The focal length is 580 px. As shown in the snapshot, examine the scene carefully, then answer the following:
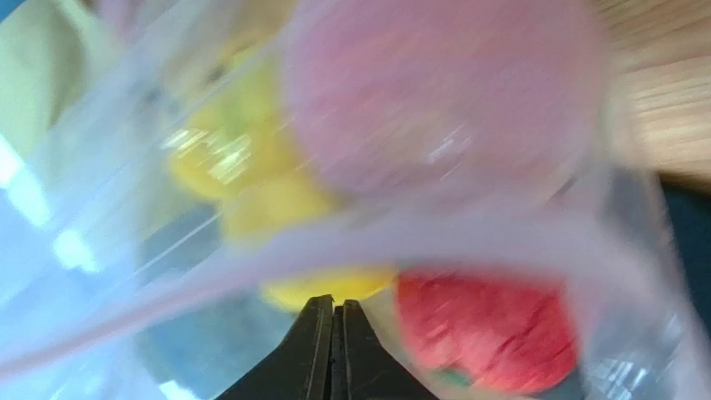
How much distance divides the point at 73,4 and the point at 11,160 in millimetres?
168

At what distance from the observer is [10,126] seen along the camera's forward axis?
45.6 centimetres

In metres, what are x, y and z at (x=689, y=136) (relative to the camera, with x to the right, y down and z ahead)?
(0.131, -0.025, 0.235)

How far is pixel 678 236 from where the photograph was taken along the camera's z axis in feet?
0.827

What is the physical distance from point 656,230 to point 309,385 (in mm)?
216

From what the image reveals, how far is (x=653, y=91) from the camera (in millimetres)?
233

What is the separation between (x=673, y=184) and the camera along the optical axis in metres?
0.252

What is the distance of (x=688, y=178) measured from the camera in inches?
9.69

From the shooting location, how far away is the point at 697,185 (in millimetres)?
245

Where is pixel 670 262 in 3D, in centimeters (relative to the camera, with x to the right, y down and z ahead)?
(13.8, 2.8, 25.7)

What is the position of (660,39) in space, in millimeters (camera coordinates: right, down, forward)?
(111, -59, 219)

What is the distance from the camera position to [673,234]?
253 mm

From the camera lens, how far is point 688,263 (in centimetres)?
25.6

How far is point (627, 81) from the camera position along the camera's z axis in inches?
9.35
